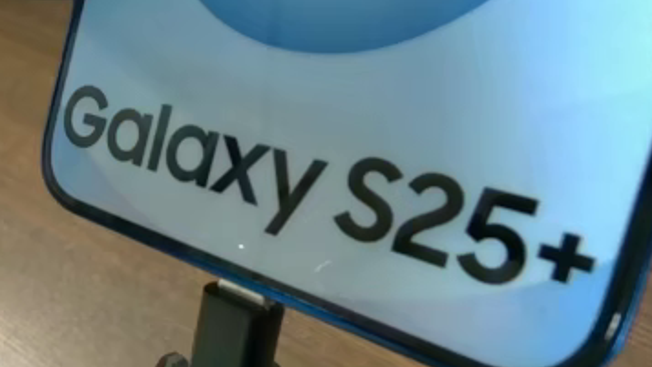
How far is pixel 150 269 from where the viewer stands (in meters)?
0.324

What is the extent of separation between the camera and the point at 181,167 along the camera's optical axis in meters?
0.073

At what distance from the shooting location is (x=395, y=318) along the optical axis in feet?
0.206

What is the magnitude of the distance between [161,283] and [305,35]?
276 mm

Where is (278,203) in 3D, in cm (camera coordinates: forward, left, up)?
(6.8, 0.6, -0.2)

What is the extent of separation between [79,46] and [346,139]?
0.043 metres

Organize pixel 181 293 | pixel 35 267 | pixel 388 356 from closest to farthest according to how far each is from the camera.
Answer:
1. pixel 388 356
2. pixel 181 293
3. pixel 35 267

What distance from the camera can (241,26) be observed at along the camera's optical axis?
0.071 m

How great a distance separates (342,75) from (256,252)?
0.022 meters

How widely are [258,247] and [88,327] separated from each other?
0.284m

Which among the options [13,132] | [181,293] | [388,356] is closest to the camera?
[388,356]

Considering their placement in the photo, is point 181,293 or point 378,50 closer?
point 378,50

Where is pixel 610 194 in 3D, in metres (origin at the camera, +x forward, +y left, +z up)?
(0.057, -0.025, -0.001)

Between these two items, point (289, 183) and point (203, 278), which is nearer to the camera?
point (289, 183)

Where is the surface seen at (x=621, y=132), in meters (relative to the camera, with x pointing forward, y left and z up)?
(0.057, -0.026, 0.005)

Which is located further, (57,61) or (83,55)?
(57,61)

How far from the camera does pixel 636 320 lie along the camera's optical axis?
0.279m

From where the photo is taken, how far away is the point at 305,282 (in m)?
0.067

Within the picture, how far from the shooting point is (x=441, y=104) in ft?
0.205

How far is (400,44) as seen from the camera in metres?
0.064

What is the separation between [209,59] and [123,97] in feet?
0.047

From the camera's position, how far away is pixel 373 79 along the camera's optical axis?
0.214 feet

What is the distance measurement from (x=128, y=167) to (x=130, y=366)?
25.7 cm
